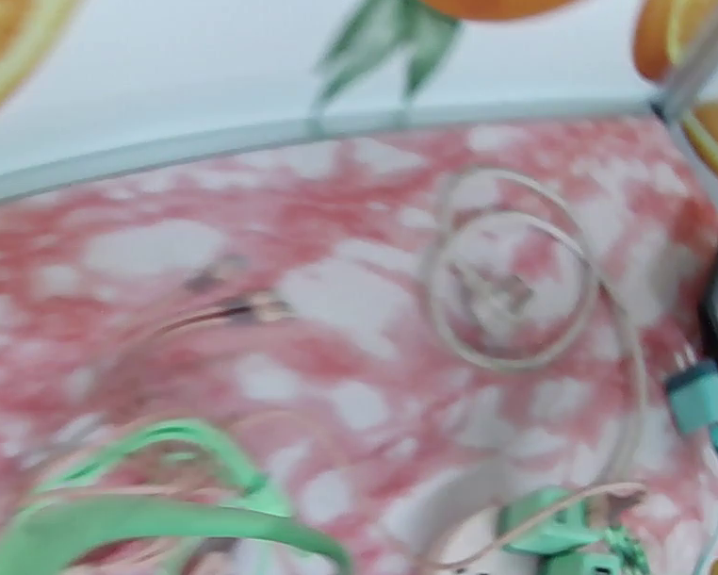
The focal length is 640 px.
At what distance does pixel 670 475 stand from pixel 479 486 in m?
0.16

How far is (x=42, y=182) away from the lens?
375mm

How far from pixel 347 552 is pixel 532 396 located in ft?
0.52

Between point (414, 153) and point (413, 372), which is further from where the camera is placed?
point (414, 153)

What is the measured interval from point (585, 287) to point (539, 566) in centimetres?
21.8

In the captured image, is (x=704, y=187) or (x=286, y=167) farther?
(x=704, y=187)

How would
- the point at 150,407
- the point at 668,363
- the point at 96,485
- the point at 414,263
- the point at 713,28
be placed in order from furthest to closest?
the point at 713,28 → the point at 668,363 → the point at 414,263 → the point at 150,407 → the point at 96,485

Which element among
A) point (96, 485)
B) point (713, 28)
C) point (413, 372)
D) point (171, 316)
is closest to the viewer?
point (96, 485)

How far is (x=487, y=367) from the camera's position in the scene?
1.297 feet

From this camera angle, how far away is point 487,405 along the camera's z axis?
382mm

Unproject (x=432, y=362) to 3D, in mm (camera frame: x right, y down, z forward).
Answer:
(45, 45, 386)

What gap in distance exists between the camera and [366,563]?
0.32 metres

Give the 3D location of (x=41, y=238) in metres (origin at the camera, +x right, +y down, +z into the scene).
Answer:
(-0.190, -0.033, 0.352)

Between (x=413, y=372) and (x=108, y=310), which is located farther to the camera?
(x=413, y=372)

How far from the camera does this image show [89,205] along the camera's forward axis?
14.65 inches

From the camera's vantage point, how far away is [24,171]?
37.6cm

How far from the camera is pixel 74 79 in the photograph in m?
0.35

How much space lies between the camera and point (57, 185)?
0.38 meters

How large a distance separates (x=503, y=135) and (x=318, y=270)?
0.715 feet

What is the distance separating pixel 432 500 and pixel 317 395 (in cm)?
8.9

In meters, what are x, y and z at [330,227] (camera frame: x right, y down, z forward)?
(-0.018, -0.039, 0.411)

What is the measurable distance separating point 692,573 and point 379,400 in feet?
0.88

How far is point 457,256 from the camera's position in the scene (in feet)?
1.41
